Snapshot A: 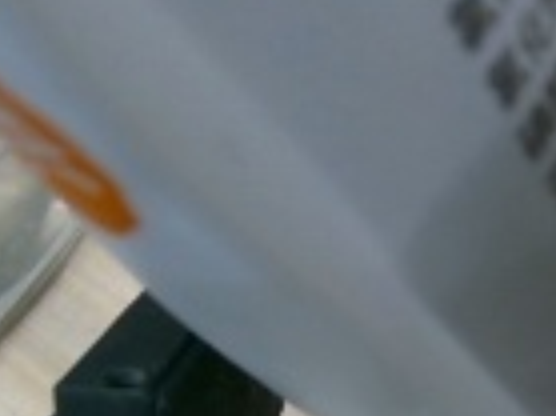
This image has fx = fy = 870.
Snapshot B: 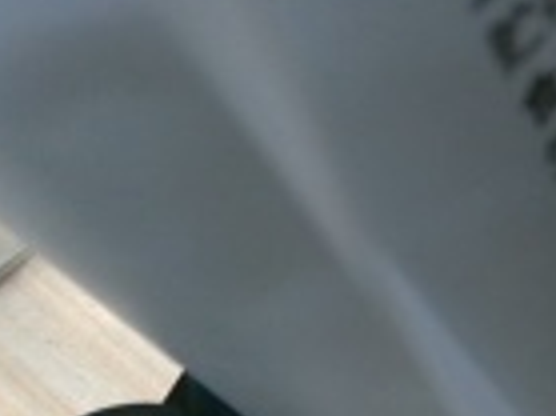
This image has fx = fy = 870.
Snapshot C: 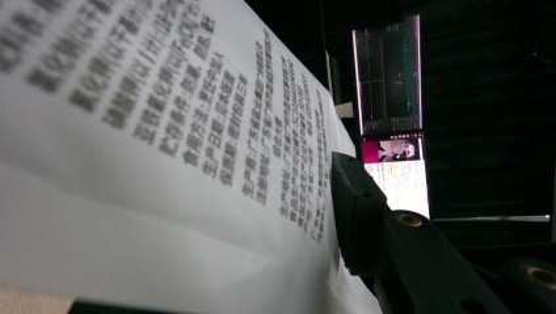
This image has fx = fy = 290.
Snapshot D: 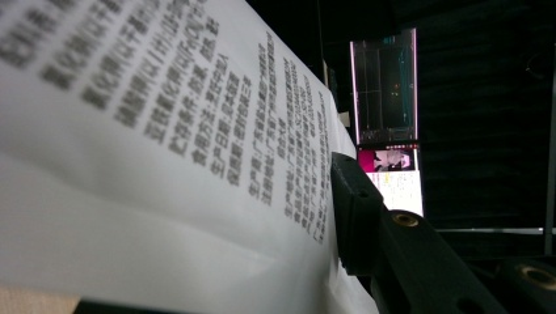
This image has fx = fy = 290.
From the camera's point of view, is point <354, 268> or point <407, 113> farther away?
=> point <407, 113>
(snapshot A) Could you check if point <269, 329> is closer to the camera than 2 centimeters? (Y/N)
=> N
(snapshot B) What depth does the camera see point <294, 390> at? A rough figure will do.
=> 6 centimeters
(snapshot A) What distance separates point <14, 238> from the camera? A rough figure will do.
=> 22 centimeters
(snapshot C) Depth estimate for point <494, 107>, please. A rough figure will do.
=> 340 centimeters
